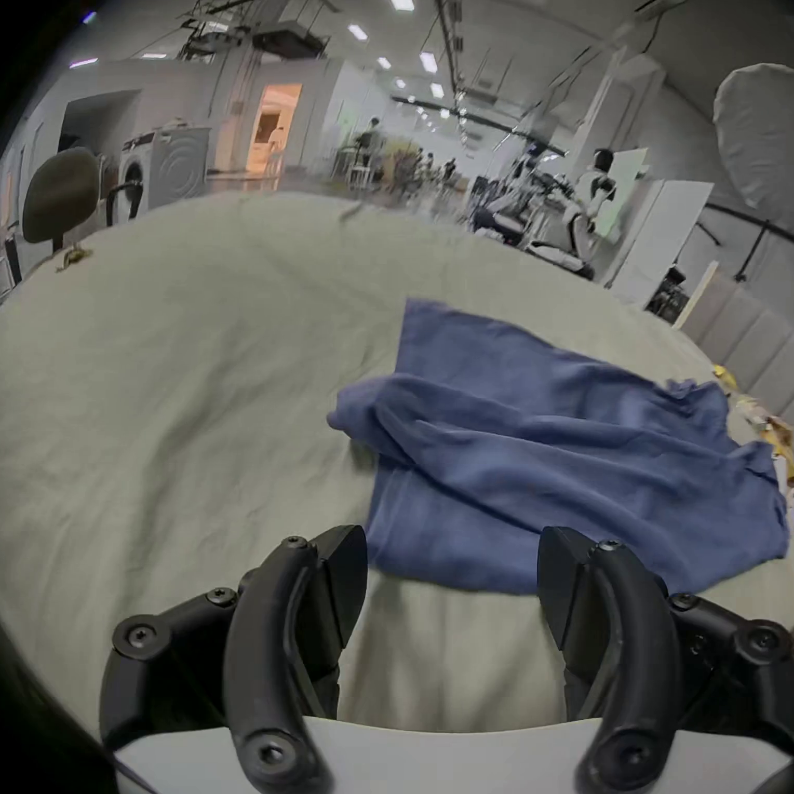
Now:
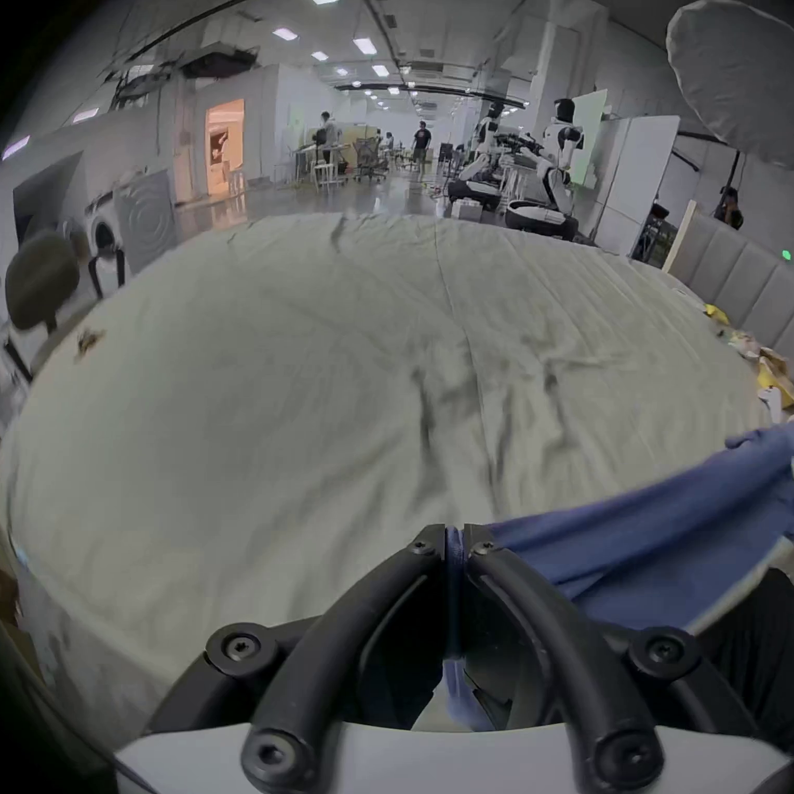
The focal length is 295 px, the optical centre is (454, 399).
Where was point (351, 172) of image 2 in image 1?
[385, 182]
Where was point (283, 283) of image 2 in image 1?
[276, 241]
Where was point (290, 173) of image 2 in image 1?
[327, 169]
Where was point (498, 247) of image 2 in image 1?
[510, 262]
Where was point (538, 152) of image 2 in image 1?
[569, 195]
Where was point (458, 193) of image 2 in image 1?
[483, 223]
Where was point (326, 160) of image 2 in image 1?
[364, 164]
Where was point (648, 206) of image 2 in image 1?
[665, 269]
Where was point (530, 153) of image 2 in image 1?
[561, 196]
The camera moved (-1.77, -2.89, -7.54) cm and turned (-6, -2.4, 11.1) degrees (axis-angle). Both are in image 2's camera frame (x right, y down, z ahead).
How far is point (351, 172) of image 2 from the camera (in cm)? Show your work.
Match in image 1: (385, 182)
Lens distortion: too large to triangulate
Estimated depth ≈ 446.0 cm
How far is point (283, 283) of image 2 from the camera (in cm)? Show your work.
Match in image 1: (276, 241)
Lens distortion: too large to triangulate
Estimated depth ≈ 43.2 cm
